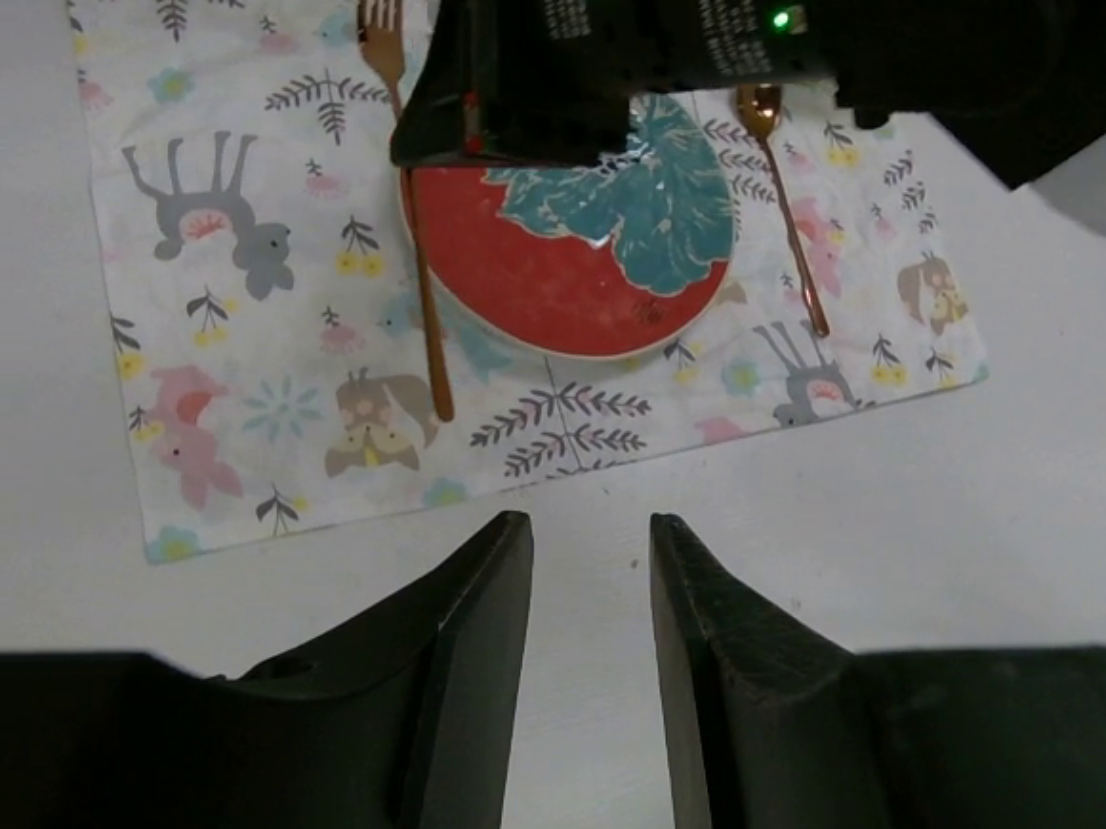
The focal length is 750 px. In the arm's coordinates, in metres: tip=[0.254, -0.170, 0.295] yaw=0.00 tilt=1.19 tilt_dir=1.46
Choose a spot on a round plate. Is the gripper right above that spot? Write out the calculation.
Round plate: pixel (599, 262)
Spot straight below the gripper: (465, 612)
Error right in the picture ≈ 0.070 m
Error up in the picture ≈ 0.218 m
Picture right, in the arm's axes = (cos(yaw), sin(yaw)) = (cos(0.00), sin(0.00)) = (1.000, 0.000)
Picture up, in the arm's axes = (-sin(yaw), cos(yaw)) = (0.000, 1.000)
Move = error right × picture right + error up × picture up = 0.070 × (1.000, 0.000) + 0.218 × (0.000, 1.000) = (0.070, 0.218) m
New position = tip + move = (0.254, -0.170) + (0.070, 0.218) = (0.324, 0.048) m
Length of the move = √(0.070² + 0.218²) = 0.229 m
Lined up (within 0.02 m)? 0.229 ≥ 0.02, so no
